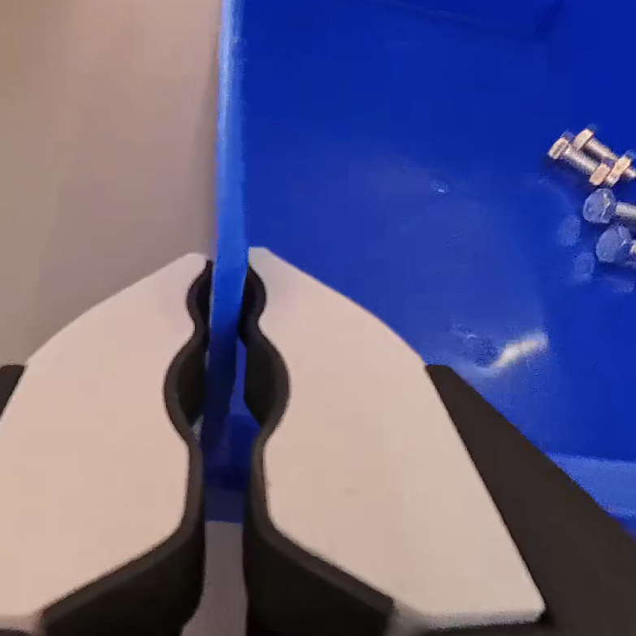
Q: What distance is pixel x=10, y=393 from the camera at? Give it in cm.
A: 8.5 cm.
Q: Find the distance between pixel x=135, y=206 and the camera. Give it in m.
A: 0.247 m.
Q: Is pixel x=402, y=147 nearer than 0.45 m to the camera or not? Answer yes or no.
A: Yes.
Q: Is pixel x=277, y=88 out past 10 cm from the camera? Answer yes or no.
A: Yes.
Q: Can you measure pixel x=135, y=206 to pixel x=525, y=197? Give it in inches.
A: 6.4 in.
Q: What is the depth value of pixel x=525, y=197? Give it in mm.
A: 291 mm.
